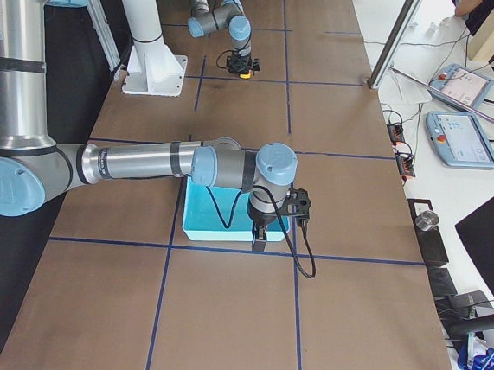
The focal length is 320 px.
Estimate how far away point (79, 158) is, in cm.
70.8
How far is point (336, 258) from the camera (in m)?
1.001
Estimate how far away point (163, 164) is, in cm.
71.5
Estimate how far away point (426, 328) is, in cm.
89.0
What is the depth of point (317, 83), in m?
1.463
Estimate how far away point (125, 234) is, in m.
1.046
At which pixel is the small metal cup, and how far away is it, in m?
(426, 220), 1.086 m
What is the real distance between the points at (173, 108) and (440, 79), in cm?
132.3
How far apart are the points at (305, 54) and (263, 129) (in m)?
0.535
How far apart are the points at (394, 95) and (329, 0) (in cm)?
72.8
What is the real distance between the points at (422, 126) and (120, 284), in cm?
139.7
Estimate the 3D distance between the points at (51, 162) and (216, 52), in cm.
114.4
